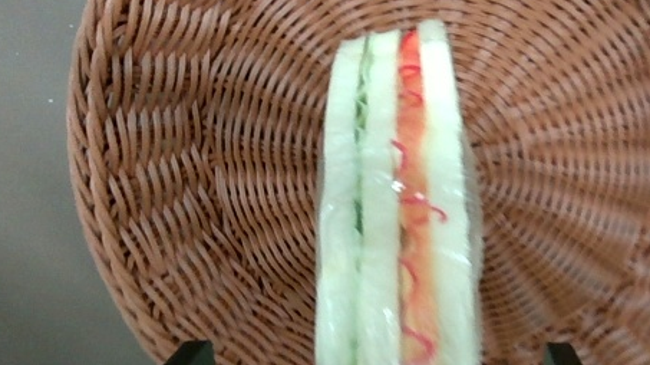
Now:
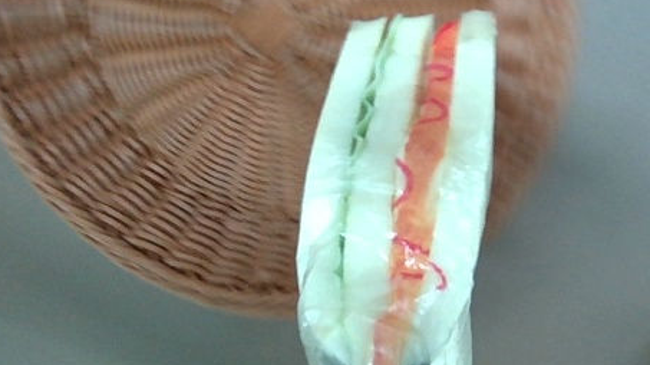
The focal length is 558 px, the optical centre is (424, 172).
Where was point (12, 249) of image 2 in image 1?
out of view
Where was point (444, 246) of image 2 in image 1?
moved
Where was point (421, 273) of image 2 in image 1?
moved
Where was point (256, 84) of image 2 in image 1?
hidden
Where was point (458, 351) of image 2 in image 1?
moved
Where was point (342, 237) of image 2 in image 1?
moved
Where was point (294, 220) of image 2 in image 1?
out of view
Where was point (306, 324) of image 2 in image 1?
moved
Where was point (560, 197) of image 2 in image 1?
out of view
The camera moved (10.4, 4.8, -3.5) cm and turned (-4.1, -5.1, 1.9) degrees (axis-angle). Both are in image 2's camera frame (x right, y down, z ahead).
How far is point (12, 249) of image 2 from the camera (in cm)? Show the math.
Same point in image 1: out of view, so can't triangulate
Estimated depth: about 37.2 cm
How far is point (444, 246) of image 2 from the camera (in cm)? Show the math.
Same point in image 1: it moved, so can't triangulate
Estimated depth: about 13.6 cm
